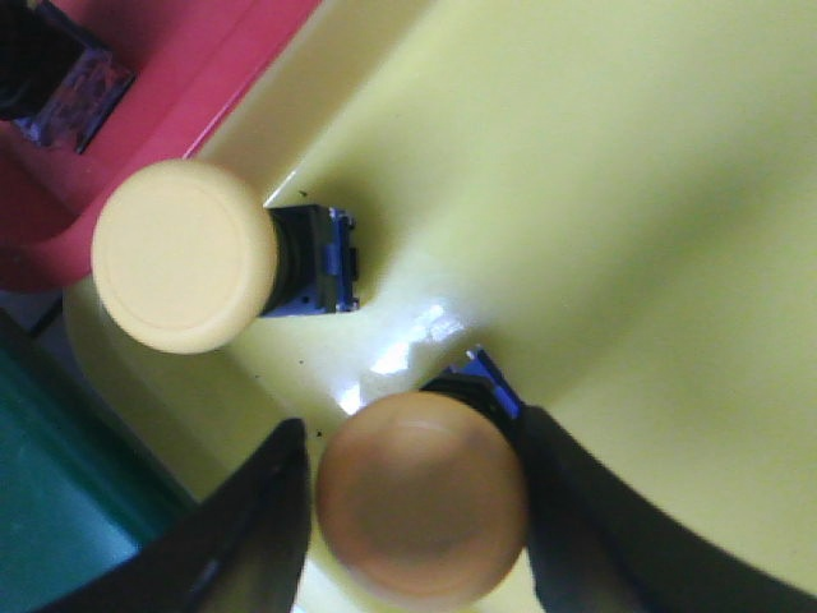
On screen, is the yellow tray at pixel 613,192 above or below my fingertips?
above
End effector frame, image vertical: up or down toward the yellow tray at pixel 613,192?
up
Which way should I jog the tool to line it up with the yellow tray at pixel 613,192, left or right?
right
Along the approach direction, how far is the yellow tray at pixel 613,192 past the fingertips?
about 85 mm
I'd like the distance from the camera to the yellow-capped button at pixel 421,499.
about 103 mm
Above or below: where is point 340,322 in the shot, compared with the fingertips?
above
